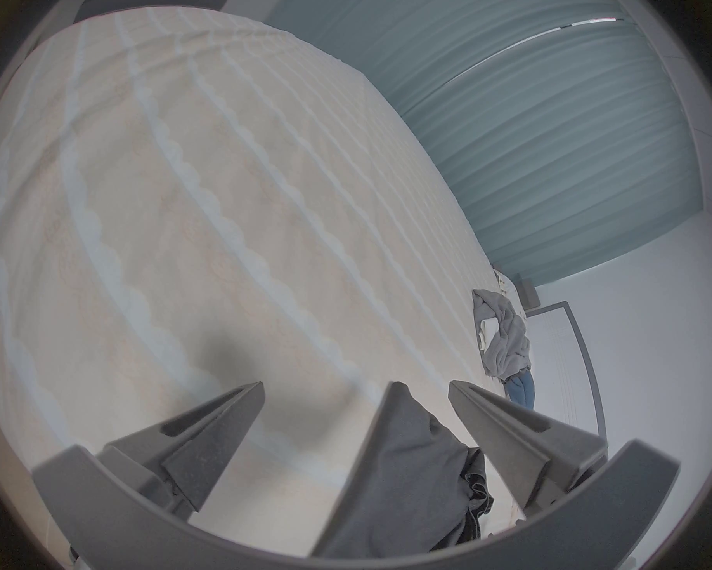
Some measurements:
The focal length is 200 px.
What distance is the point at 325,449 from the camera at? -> 0.117 m
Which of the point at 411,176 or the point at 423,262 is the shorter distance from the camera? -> The point at 423,262
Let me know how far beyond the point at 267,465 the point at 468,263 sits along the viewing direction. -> 0.538 m
